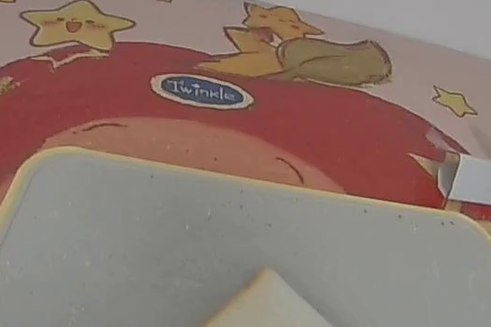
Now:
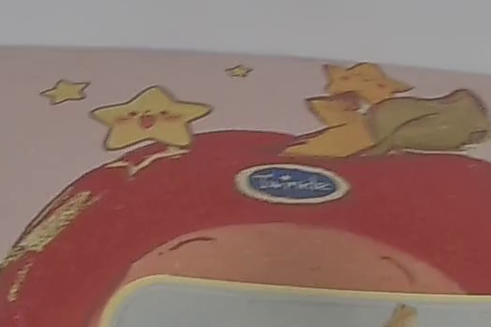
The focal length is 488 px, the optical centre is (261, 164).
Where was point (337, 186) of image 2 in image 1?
[243, 98]
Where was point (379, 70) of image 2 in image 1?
[295, 14]
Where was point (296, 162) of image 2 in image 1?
[208, 75]
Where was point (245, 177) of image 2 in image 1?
[159, 82]
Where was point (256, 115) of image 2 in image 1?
[176, 34]
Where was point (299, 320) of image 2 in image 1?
[196, 196]
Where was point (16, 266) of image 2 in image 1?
out of view
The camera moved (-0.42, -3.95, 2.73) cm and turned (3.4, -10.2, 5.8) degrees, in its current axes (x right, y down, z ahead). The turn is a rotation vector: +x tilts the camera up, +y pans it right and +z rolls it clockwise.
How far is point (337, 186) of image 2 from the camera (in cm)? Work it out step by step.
Same point in image 1: (243, 98)
Lens distortion: small
With the camera's turn undone = (243, 98) rotated by (-3.4, 10.2, -5.8) degrees = (325, 125)
Parallax in y = 125 - 186 = -61 px
Pixels from centre = 125 - 164 = -39 px
Depth = (focal length * move down - pixels from centre * move ahead) / parallax = (488 * (-3.95) - (-39) * 2.73) / (-61) = (-1927.6 - (-106.47)) / (-61) = -1821.13 / (-61) = 29.9 cm
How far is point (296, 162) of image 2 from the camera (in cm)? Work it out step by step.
Same point in image 1: (208, 75)
Lens distortion: small
With the camera's turn undone = (208, 75) rotated by (-3.4, 10.2, -5.8) degrees = (288, 106)
Parallax in y = 106 - 162 = -56 px
Pixels from centre = 106 - 164 = -58 px
Depth = (focal length * move down - pixels from centre * move ahead) / parallax = (488 * (-3.95) - (-58) * 2.73) / (-56) = (-1927.6 - (-158.34)) / (-56) = -1769.26 / (-56) = 31.6 cm
